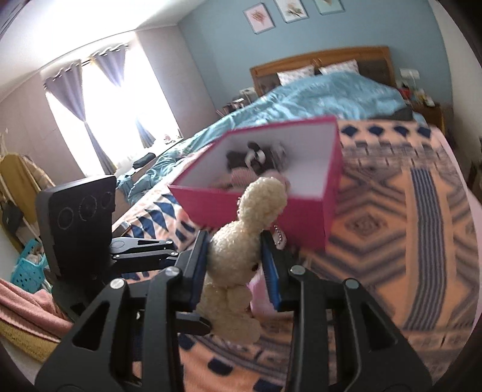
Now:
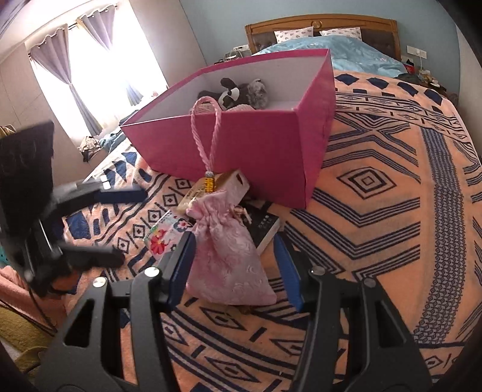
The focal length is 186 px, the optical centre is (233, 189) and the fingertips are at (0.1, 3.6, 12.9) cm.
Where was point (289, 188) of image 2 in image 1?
[312, 238]
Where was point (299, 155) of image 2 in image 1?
[322, 220]
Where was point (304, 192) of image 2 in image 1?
[324, 241]
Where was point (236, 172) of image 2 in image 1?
[278, 234]
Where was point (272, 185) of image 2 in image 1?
[300, 235]
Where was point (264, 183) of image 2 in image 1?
[295, 235]
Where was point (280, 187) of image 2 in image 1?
[306, 236]
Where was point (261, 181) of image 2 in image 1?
[293, 234]
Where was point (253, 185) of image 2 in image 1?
[288, 238]
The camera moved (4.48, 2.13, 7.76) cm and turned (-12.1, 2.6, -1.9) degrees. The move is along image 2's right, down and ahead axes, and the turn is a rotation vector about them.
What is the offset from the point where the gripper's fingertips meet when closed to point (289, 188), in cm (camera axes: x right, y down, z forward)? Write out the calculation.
In image 1: (312, 238)
Lens distortion: too large to triangulate
Depth by eye ≈ 15.8 cm
Right of the camera ≈ 4.9 cm
Down from the camera ≈ 0.0 cm
Offset = (right, down, depth) − fingertips = (4.9, 0.0, 15.8) − (0.1, 3.6, 12.9) = (4.8, -3.6, 2.9) cm
Would the fingertips close on that exact spot? no
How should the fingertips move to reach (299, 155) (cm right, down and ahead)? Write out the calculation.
In image 1: (322, 220)
Lens distortion: too large to triangulate
Depth by eye ≈ 12.2 cm
Right of the camera ≈ 4.6 cm
Down from the camera ≈ -2.4 cm
Offset = (right, down, depth) − fingertips = (4.6, -2.4, 12.2) − (0.1, 3.6, 12.9) = (4.5, -6.0, -0.7) cm
Would the fingertips close on that exact spot? no
